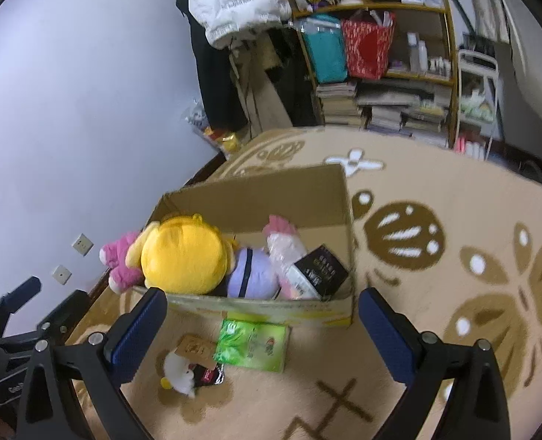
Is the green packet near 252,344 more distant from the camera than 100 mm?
Yes

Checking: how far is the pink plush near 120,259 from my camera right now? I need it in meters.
0.202 m

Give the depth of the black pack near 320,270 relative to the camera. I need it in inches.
8.8 in

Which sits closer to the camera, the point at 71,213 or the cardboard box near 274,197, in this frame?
The cardboard box near 274,197

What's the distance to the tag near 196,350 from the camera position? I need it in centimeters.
23.0 cm

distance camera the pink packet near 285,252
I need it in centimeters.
24.8 cm

